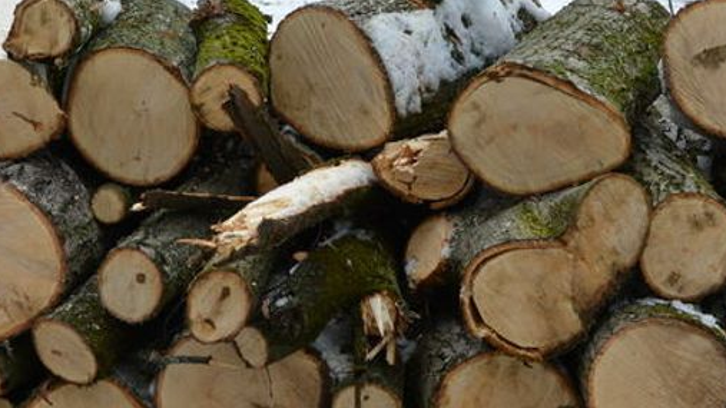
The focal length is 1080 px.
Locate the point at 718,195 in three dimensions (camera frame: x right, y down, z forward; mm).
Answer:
(964, -23, 2902)

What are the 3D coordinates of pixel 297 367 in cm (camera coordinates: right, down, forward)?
(-18, 46, 308)

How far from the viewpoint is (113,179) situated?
3.30 m

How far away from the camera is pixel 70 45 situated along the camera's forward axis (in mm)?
3146

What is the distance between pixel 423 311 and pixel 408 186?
369 mm

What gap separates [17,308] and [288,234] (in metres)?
0.83

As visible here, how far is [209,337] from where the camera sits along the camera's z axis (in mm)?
2721

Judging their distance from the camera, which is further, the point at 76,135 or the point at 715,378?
the point at 76,135

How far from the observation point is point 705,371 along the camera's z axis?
2.68 metres

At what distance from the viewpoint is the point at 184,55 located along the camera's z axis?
3.41m

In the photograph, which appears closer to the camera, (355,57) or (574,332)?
(574,332)

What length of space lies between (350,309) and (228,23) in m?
1.08

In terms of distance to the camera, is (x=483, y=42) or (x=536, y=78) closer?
(x=536, y=78)

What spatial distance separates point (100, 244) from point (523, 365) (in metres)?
1.29

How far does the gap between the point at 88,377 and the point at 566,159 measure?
143 centimetres

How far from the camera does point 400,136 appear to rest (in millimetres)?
3379

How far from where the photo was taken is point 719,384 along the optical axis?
105 inches

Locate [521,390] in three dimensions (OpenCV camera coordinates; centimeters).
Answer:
(43, 50, 293)

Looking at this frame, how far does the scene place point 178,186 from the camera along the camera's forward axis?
3347mm

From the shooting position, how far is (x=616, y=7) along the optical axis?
364 centimetres

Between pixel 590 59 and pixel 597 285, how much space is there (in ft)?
2.41
